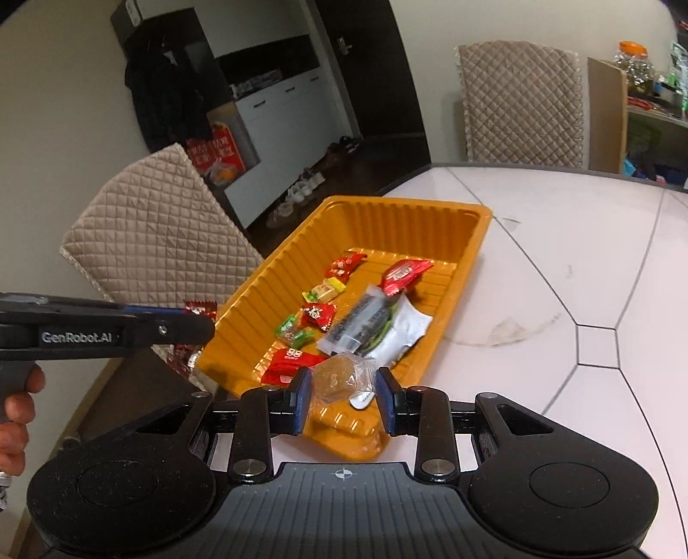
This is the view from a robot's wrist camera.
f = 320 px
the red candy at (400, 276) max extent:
4.9 cm
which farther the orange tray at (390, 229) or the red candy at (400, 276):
The orange tray
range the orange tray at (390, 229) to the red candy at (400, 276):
10.1 cm
